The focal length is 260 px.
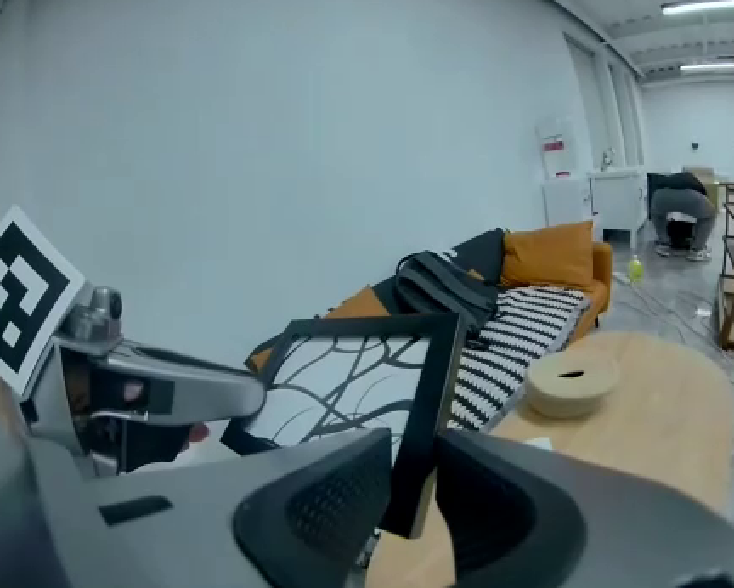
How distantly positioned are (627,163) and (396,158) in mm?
4555

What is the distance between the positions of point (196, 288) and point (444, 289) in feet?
3.277

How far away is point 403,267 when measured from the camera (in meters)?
1.132

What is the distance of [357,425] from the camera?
11.8 centimetres

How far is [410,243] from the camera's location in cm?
124.9

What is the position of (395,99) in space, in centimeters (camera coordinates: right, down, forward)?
(10.8, -96.6, 109.7)

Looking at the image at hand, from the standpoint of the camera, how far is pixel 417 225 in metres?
1.253

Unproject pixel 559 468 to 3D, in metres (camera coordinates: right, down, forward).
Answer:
(0.058, 0.055, 0.055)

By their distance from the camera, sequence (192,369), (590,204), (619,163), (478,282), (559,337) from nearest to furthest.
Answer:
(192,369) → (559,337) → (478,282) → (590,204) → (619,163)

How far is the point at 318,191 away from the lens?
1032 mm

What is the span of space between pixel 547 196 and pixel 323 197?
1.785 meters

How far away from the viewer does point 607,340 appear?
1.863 ft

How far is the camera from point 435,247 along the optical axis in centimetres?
131.9

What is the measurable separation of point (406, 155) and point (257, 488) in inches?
53.28

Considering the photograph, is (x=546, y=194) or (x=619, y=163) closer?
(x=546, y=194)

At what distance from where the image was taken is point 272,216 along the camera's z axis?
977 millimetres

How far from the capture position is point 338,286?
44.29 inches

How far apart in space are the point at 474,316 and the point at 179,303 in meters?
1.159

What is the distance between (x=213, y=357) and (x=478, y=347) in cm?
104.5

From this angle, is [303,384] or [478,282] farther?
[478,282]

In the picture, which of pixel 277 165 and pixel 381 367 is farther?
pixel 277 165

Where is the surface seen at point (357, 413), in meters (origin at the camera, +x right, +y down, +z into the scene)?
(-0.006, 0.061, 0.122)

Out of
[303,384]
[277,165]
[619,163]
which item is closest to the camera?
[303,384]
